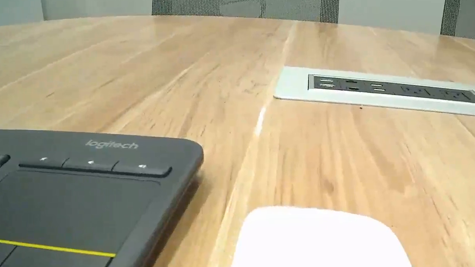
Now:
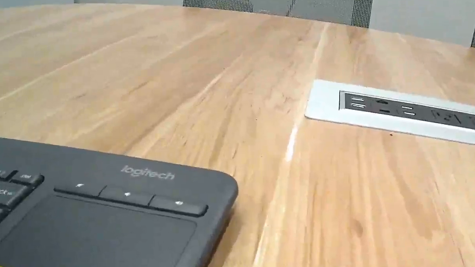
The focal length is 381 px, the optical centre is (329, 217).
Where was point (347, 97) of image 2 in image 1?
[316, 79]
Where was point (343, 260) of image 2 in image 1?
hidden
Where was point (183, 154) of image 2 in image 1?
[151, 134]
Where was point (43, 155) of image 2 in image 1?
[9, 139]
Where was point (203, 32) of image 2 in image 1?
[172, 34]
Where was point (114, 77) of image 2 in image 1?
[83, 77]
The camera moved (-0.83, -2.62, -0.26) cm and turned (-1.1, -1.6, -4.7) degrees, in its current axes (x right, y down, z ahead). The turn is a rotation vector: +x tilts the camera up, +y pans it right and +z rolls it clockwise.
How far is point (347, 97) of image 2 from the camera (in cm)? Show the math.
In image 1: (316, 79)
Lens distortion: small
With the camera's turn undone = (316, 79) rotated by (1.1, 1.6, 4.7) degrees = (338, 71)
Parallax in y = 71 - 97 = -26 px
Pixels from centre = 71 - 217 = -146 px
Depth = (focal length * move down - pixels from centre * move ahead) / parallax = (381 * (-2.62) - (-146) * (-0.26)) / (-26) = (-998.22 - 37.96) / (-26) = -1036.18 / (-26) = 39.9 cm
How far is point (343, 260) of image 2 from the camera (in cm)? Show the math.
In image 1: hidden, so can't triangulate
Depth: about 18.8 cm
